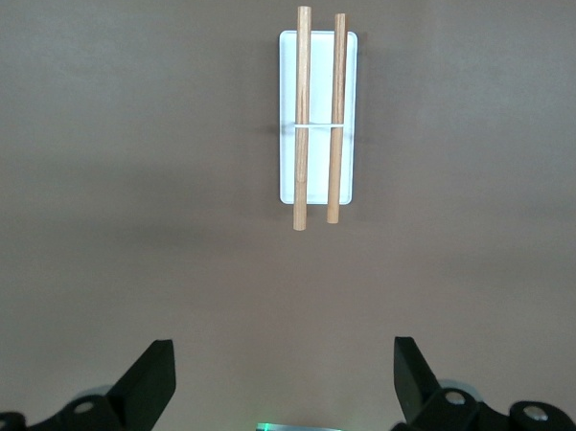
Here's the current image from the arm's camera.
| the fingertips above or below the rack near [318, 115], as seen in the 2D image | below |
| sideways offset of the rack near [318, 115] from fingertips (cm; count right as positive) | +2.2 |
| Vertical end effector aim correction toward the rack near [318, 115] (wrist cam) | up |
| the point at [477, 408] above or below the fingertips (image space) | below |
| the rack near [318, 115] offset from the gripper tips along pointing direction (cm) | 37.2 |
